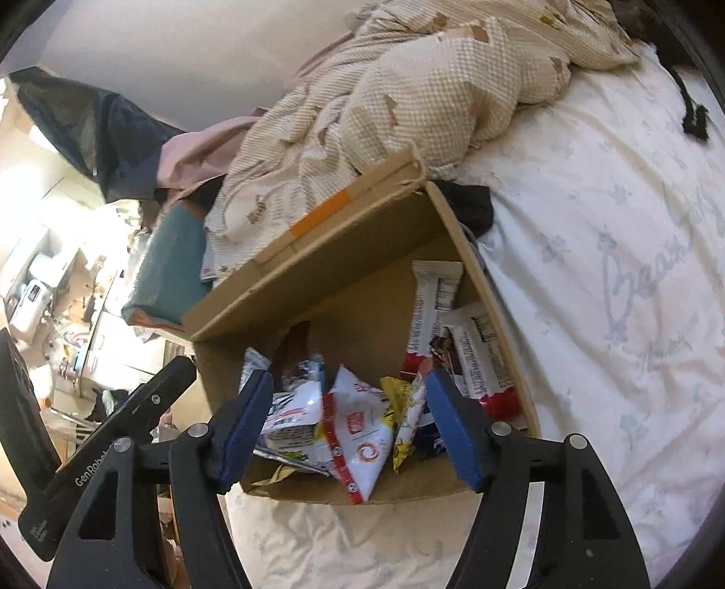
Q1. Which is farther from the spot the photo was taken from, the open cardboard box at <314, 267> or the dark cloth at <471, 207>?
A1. I'd go with the dark cloth.

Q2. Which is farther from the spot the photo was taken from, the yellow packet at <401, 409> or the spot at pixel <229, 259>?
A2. I'd go with the spot at pixel <229, 259>.

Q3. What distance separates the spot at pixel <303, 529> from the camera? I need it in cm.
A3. Looks like 25.1 centimeters.

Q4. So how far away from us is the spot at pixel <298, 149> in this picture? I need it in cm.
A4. The spot at pixel <298, 149> sits about 52.6 centimeters away.

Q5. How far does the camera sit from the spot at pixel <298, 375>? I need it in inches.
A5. 8.4 inches from the camera.

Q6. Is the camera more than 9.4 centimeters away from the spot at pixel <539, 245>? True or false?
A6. True

